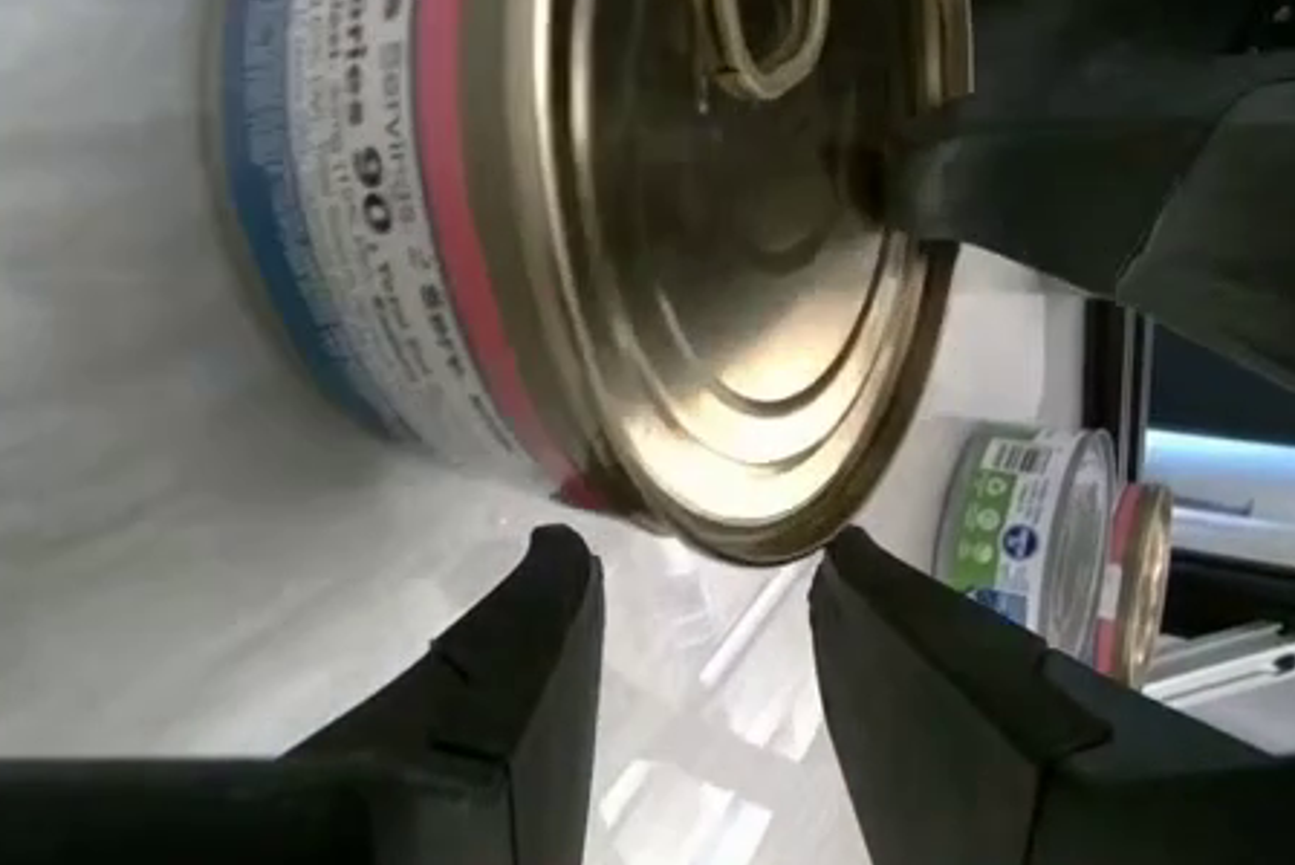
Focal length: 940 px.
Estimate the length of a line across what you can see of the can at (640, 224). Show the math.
Physical span ≈ 7.4 cm
Opposite edges: (238, 224), (880, 224)
Apparent span = 880 - 238 = 642 px
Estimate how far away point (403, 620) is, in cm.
11.6
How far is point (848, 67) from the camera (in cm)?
10.7
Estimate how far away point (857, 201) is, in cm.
11.2
